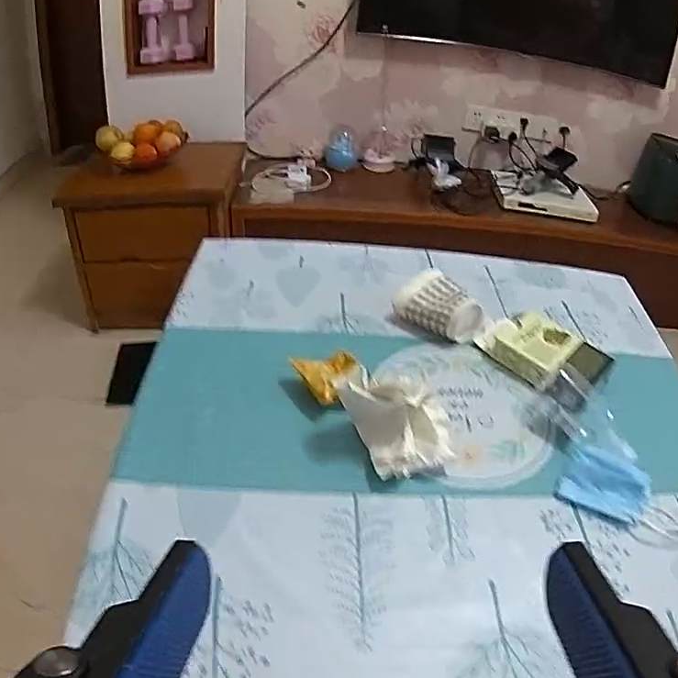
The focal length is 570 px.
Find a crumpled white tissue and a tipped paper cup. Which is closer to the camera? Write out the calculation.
Crumpled white tissue: pixel (397, 427), depth ≈ 51.4 cm
Tipped paper cup: pixel (436, 306), depth ≈ 65.3 cm
Comparison: 51.4 < 65.3
Answer: crumpled white tissue
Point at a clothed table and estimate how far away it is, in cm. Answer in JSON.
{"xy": [374, 611], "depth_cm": 42.6}
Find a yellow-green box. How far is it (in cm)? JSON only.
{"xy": [544, 345], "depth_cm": 63.8}
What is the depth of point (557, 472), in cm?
54.5
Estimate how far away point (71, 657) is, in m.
0.077
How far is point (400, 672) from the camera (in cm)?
39.2
